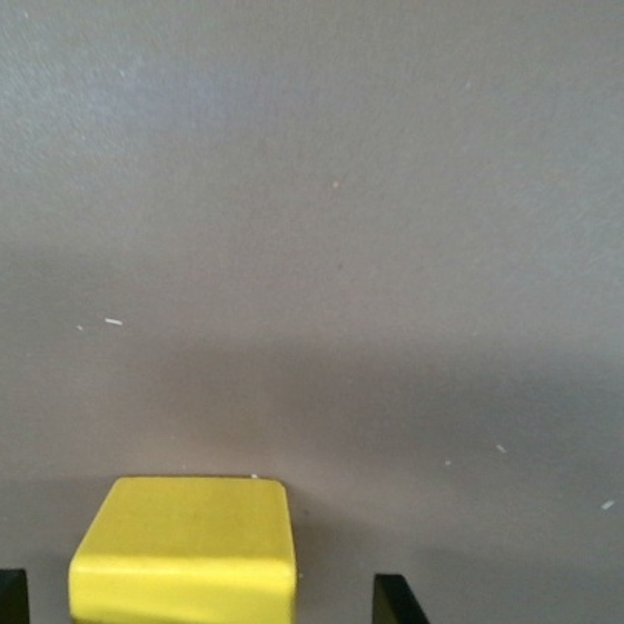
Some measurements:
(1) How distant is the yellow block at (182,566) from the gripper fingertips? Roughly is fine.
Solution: 4 cm.
